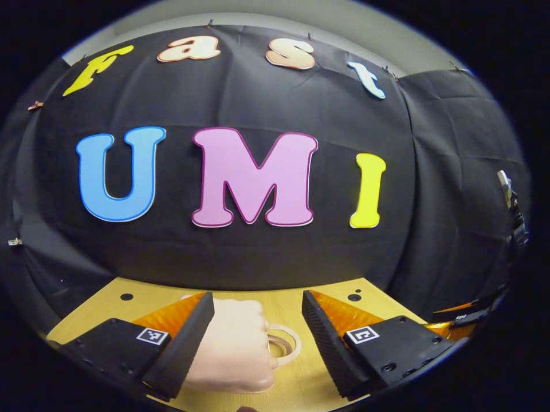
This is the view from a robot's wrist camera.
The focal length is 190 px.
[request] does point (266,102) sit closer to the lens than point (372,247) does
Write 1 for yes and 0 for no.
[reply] 1
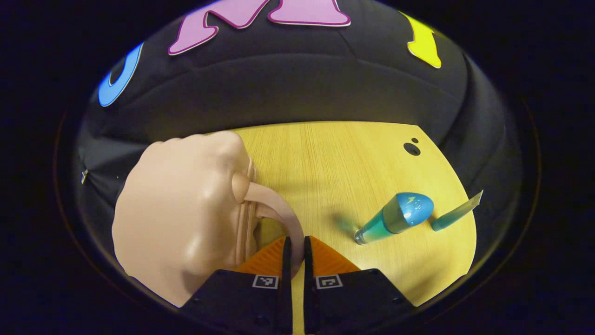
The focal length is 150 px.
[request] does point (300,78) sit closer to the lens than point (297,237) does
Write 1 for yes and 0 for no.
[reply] 0
